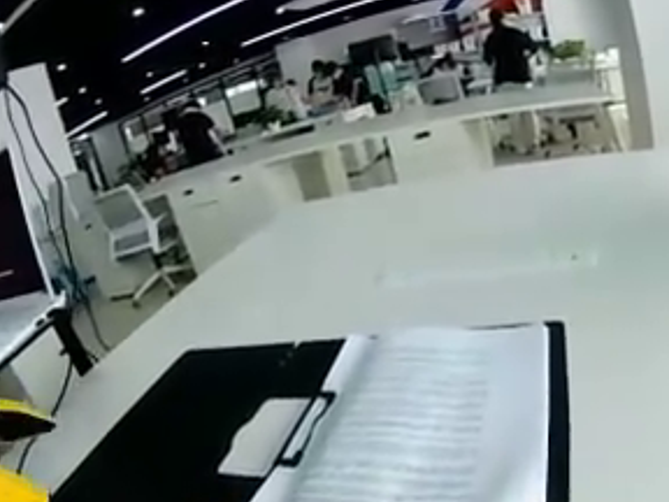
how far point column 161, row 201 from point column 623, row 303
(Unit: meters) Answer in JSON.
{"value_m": 3.35}
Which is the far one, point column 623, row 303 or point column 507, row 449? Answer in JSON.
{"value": "point column 623, row 303"}
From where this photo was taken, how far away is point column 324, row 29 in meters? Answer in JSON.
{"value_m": 5.74}
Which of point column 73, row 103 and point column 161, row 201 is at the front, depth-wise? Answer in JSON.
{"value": "point column 161, row 201"}
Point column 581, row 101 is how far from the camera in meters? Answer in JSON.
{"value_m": 2.14}
